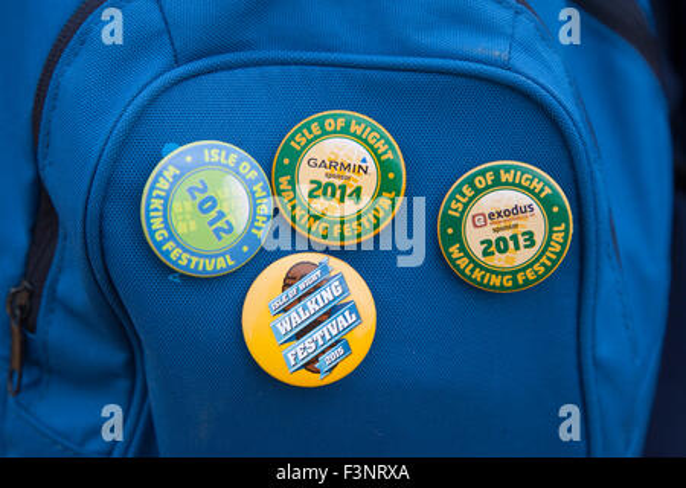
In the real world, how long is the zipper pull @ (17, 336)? My estimate is 36 millimeters.
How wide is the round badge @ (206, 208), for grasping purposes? That'd be about 37 millimeters.
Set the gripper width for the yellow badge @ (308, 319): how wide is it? 38 millimeters, roughly.
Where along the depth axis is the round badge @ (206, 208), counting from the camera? Estimated at 264 millimeters.
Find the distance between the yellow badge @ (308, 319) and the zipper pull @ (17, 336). About 98 millimeters apart.
